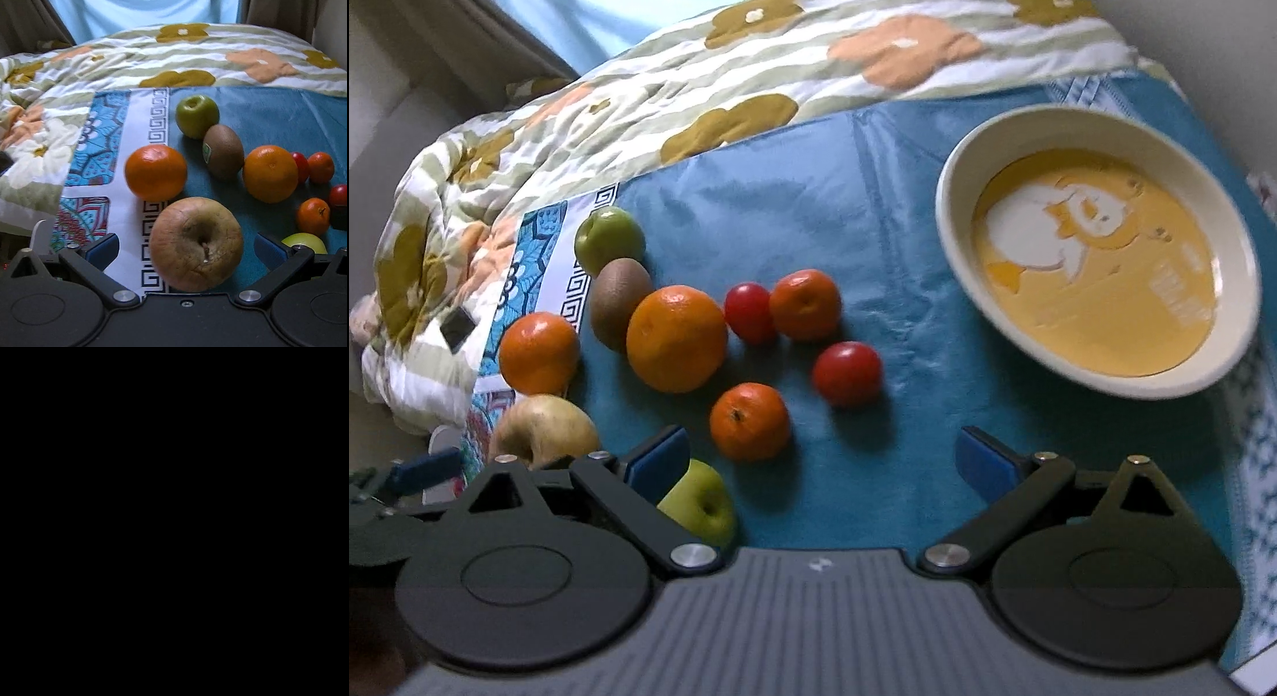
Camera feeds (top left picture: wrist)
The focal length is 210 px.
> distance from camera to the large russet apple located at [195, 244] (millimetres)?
141 millimetres
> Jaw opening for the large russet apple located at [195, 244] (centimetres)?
7.0 centimetres
